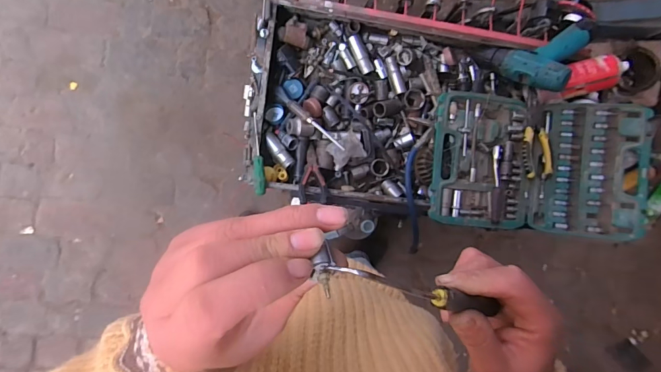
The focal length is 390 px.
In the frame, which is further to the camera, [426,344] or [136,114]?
[136,114]

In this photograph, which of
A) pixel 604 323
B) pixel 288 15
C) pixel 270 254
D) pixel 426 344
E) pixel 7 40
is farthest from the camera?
pixel 604 323

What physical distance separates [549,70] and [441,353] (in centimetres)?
54.6

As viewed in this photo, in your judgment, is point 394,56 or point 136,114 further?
point 136,114

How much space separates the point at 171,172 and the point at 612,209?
133.3 centimetres

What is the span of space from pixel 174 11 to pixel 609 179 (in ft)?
4.573

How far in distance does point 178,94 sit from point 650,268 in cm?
192.4

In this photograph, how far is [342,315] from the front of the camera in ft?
1.181

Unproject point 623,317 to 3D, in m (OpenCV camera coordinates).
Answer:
(1.242, 0.554, 1.579)

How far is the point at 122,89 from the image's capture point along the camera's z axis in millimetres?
1379

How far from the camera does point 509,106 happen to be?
28.43 inches

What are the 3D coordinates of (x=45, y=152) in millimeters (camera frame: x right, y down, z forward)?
(-982, -114, 1365)

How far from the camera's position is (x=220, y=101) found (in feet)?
4.628

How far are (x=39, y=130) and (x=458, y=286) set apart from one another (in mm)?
1584

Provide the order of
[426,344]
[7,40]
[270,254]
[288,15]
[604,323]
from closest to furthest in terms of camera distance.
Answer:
1. [270,254]
2. [426,344]
3. [288,15]
4. [7,40]
5. [604,323]

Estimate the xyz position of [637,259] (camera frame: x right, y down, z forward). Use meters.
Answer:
(1.223, 0.291, 1.489)

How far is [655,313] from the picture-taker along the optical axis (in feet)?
5.106

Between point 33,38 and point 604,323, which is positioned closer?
point 33,38

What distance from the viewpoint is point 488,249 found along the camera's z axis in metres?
1.380

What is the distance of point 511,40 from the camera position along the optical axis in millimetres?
718

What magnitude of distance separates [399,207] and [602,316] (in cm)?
144.0

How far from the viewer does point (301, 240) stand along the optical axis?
173 millimetres

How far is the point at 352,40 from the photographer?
2.437 ft
